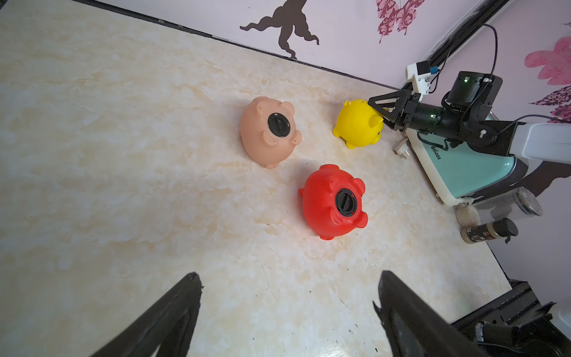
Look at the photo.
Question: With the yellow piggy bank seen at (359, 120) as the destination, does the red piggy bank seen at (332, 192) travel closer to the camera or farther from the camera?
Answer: Farther

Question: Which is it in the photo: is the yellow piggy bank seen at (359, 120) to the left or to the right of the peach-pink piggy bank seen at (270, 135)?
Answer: Right

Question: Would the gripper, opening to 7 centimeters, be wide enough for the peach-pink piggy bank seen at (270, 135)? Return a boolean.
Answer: False

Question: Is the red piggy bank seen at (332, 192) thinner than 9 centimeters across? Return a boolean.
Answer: False

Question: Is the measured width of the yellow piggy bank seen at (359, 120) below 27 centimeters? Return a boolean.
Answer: True

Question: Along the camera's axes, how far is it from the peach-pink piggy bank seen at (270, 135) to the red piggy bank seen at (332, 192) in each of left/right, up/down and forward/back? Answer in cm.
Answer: 9.8 centimeters to the right, 8.7 centimeters down, 1.3 centimeters back

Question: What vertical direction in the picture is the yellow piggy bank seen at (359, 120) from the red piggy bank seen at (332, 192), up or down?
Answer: Up

